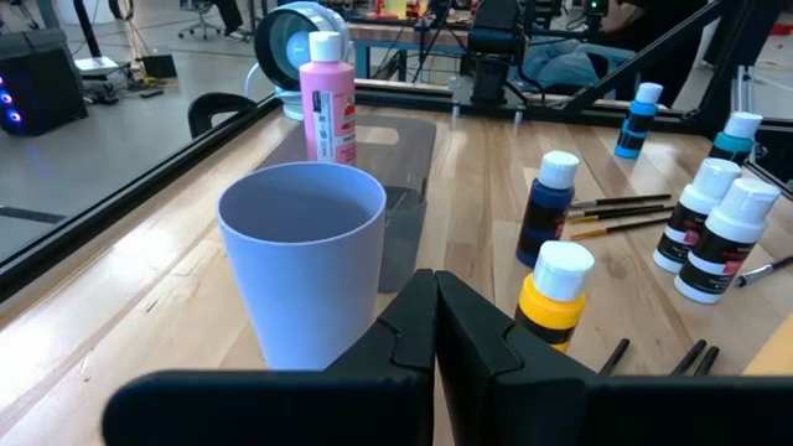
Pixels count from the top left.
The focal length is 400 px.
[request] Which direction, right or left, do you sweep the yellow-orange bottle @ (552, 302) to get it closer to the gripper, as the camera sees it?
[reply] left
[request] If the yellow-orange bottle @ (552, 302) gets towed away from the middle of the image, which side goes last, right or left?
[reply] left
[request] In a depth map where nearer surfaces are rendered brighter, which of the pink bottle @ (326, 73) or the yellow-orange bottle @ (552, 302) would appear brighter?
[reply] the yellow-orange bottle
